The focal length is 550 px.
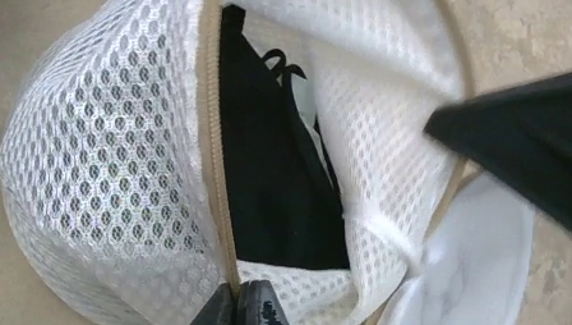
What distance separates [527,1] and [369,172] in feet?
1.148

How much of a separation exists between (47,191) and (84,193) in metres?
0.013

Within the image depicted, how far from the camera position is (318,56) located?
0.231 metres

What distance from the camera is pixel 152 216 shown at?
0.526 feet

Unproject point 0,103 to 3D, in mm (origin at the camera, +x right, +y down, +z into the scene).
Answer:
(-125, -26, 239)

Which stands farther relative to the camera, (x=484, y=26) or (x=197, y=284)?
(x=484, y=26)

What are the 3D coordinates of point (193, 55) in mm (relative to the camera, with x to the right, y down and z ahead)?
(-25, -28, 147)

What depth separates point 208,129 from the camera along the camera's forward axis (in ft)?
0.473

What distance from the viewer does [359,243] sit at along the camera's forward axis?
0.696ft

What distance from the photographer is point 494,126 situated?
0.215m

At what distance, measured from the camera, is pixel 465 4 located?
0.440 meters

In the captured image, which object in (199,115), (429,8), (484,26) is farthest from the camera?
(484,26)

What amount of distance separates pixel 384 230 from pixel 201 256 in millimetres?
85

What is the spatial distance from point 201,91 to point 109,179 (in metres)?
0.040

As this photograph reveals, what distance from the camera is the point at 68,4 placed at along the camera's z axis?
0.267 meters

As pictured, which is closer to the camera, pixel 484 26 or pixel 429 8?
pixel 429 8

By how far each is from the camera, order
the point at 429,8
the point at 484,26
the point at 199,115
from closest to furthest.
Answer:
the point at 199,115, the point at 429,8, the point at 484,26

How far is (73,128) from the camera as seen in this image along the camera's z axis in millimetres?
160

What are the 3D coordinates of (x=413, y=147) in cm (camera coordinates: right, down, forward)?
(5.3, -0.6, 23.0)

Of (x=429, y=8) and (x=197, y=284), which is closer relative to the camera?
(x=197, y=284)

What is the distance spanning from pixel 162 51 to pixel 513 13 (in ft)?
1.318

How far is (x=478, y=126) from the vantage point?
219mm

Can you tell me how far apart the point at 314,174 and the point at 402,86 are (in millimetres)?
52
